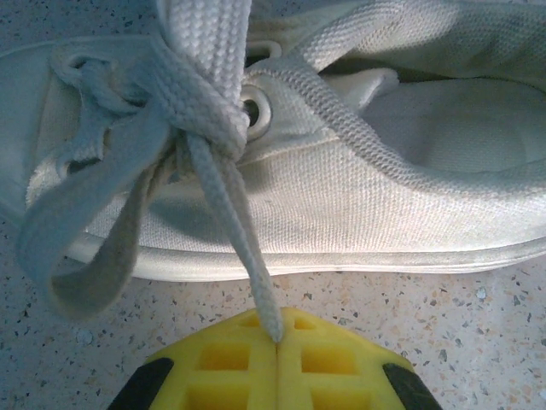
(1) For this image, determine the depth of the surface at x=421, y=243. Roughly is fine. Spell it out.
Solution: nine centimetres
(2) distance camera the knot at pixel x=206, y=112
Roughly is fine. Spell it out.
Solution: seven centimetres
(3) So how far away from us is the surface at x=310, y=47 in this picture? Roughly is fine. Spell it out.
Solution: seven centimetres
